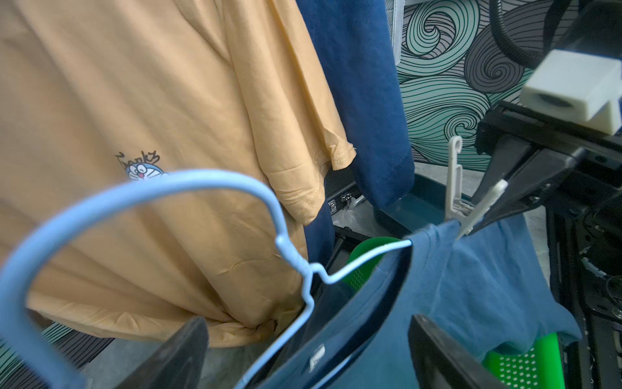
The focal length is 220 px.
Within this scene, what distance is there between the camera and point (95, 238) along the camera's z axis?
221 millimetres

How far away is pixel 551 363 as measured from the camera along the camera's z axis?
255 mm

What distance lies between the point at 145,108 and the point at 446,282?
29.2 cm

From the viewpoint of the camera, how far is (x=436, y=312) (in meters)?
0.21

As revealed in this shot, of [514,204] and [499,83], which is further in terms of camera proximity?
[499,83]

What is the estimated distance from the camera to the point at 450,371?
0.07 metres

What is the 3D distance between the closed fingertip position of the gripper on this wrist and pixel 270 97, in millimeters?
152

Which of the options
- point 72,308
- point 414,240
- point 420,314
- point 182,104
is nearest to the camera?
point 420,314

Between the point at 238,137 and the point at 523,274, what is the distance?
1.037ft

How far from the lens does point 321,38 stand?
202mm

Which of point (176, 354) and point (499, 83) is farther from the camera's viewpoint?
point (499, 83)

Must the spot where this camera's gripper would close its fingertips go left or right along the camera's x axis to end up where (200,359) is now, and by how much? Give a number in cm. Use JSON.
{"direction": "left", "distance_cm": 4.3}

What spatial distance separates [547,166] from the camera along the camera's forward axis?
0.530ft

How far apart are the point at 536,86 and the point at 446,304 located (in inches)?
6.98

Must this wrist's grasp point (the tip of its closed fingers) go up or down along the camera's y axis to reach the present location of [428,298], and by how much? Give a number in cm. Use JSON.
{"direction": "down", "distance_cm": 2.7}

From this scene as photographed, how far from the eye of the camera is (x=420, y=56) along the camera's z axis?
64.8cm

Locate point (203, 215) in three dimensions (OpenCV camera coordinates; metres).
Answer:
(-0.113, 0.017, 0.239)

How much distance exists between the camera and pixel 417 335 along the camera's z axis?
3.39 inches

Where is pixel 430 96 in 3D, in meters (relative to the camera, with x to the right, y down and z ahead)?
(0.390, -0.305, 0.690)

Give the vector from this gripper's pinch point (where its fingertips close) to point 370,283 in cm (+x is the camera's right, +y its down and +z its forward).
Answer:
(4.6, 0.6, 6.1)

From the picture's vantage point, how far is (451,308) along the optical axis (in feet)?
0.69

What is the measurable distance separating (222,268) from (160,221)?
94mm

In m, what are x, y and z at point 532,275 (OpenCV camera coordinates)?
(0.241, 0.076, 0.232)

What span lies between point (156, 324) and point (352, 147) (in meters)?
0.34

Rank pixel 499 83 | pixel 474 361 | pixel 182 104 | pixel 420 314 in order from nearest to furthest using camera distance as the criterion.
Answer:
pixel 474 361
pixel 420 314
pixel 182 104
pixel 499 83

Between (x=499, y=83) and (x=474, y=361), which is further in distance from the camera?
(x=499, y=83)

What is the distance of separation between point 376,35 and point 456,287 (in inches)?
8.88
